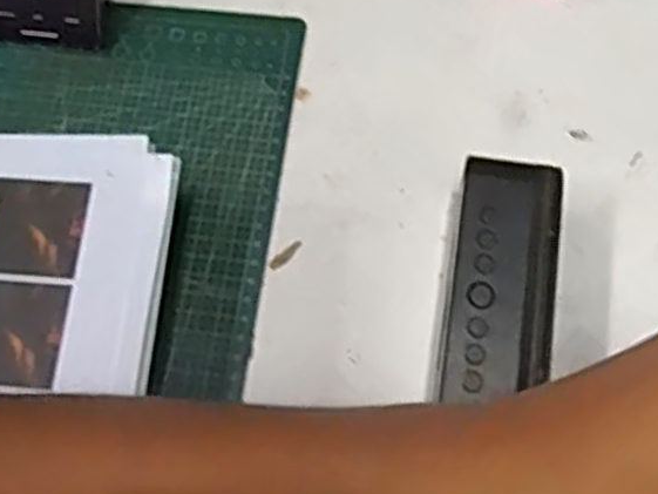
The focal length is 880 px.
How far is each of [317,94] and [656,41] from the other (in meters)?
0.196

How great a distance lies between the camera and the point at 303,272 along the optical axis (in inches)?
18.38

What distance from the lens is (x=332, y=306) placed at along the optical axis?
457mm

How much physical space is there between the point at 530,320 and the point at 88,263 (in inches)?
7.80

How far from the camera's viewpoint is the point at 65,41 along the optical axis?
0.511m

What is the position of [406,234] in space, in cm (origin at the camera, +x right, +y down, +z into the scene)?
(4.0, -0.8, 46.3)

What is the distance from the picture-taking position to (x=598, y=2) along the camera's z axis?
0.504 metres

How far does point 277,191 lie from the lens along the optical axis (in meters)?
0.481

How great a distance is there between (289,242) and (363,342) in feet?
0.221

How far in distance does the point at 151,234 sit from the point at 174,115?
115 mm

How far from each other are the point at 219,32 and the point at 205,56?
0.020m

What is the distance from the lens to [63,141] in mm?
432

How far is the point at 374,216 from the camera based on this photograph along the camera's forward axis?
1.545ft

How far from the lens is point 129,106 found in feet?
1.634

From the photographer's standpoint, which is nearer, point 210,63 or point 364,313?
point 364,313

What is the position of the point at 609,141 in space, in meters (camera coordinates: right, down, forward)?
(0.152, -0.058, 0.475)

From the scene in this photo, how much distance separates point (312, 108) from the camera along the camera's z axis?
0.494m

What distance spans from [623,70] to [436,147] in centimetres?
11.7

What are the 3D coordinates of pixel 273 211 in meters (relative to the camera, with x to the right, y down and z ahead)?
(-0.030, -0.020, 0.478)
